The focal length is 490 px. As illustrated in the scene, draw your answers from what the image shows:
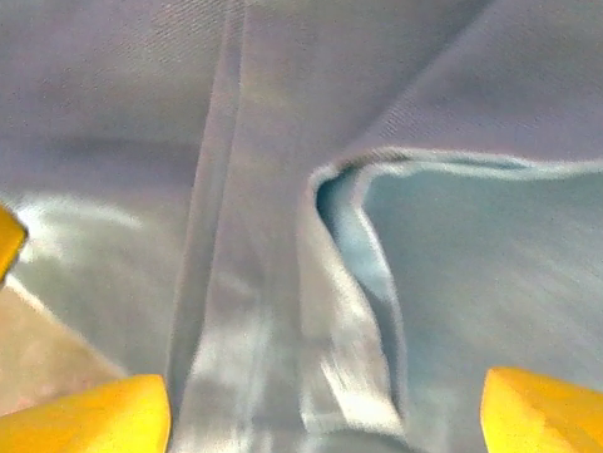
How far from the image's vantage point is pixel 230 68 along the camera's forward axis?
0.20m

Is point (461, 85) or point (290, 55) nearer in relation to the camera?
point (461, 85)

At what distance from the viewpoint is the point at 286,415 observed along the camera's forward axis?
186mm

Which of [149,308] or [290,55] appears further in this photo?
[149,308]

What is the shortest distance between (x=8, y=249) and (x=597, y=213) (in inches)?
7.20

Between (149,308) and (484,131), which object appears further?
(149,308)

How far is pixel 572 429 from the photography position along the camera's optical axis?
0.220ft

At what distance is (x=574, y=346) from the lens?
159 mm

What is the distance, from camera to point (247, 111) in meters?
0.20

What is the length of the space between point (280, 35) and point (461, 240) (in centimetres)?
10.2

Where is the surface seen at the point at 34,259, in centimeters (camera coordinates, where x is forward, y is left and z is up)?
(24.1, 13.0, -1.6)

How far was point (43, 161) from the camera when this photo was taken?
0.792 feet

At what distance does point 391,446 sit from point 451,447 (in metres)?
0.02

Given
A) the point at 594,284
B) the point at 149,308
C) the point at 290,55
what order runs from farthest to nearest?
the point at 149,308 > the point at 290,55 > the point at 594,284

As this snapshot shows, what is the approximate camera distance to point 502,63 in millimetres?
156

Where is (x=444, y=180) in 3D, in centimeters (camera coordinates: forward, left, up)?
(16.5, -4.9, 1.6)

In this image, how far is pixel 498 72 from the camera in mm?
157

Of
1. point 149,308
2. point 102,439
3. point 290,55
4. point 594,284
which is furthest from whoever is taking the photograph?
point 149,308

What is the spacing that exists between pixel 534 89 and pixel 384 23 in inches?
2.24

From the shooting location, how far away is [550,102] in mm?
152

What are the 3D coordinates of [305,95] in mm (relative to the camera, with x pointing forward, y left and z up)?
(186, -2, 50)

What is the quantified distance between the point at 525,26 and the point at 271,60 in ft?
0.30

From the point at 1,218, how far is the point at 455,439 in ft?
0.54
